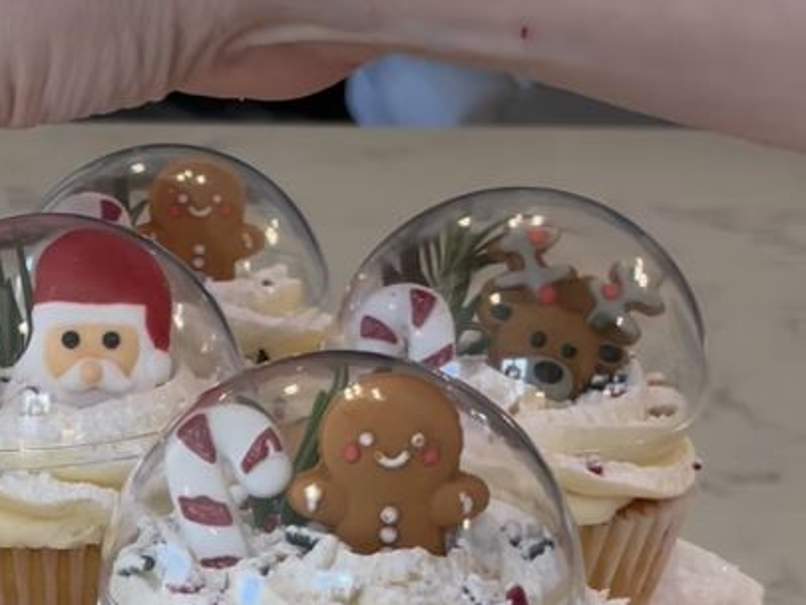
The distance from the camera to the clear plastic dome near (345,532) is 534 millimeters.
